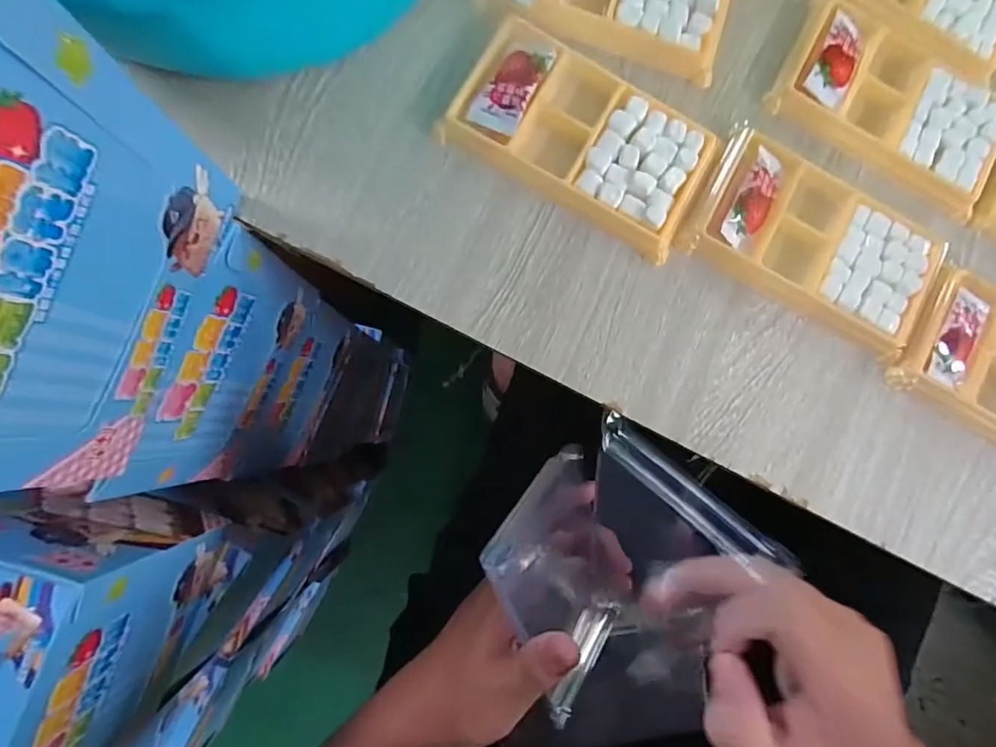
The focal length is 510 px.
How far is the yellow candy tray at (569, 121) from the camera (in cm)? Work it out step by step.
Edge pixels: (471, 71), (692, 203)
Physical size ≈ 13.4 cm
Size in pixels = √((692 - 471)² + (203 - 71)²) = 257 px
Depth = focal length · physical size / size in pixels = 510 · 13.4 / 257 = 26.6 cm
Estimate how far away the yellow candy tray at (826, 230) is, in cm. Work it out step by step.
Edge pixels: (705, 182), (925, 304)
Physical size ≈ 13.6 cm
Size in pixels = √((925 - 705)² + (304 - 182)²) = 252 px
Depth = focal length · physical size / size in pixels = 510 · 13.6 / 252 = 27.5 cm
